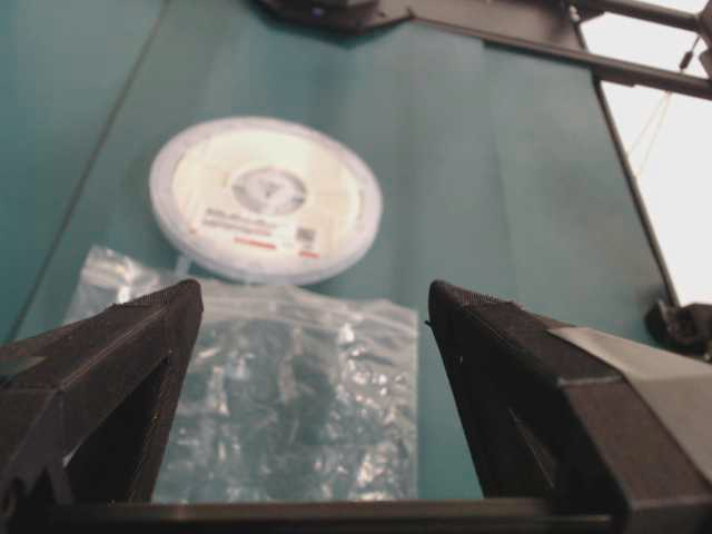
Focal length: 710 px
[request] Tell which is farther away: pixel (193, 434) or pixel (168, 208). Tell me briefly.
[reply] Farther: pixel (168, 208)
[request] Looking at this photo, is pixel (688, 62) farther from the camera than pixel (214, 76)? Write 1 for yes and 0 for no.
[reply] 1
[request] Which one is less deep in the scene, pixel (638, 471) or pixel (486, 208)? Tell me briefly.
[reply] Closer: pixel (638, 471)
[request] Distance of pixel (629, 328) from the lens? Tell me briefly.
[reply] I'd estimate 49.8 cm.
